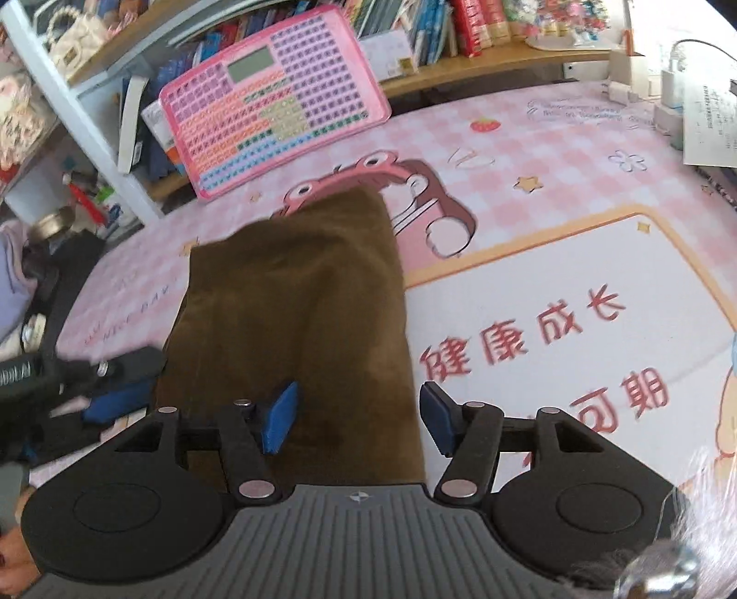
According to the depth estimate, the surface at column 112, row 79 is 46.1 centimetres from the camera.
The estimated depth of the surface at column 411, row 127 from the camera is 40.1 centimetres.
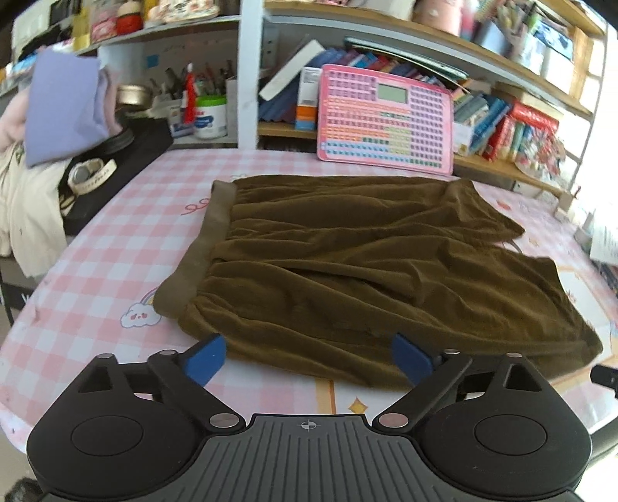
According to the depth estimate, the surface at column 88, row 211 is 34.3 centimetres from the camera.
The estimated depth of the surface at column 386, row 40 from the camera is 51.4 centimetres.
